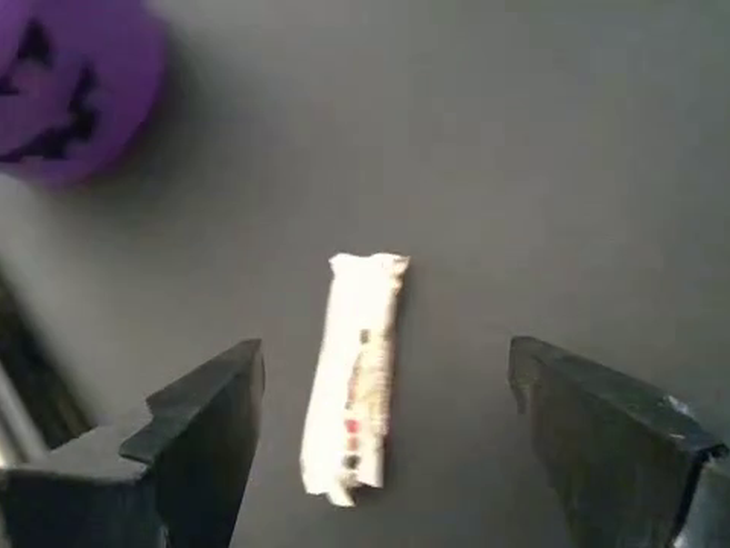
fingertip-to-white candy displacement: 0.4 centimetres to the left; 2.3 centimetres down; 3.4 centimetres forward
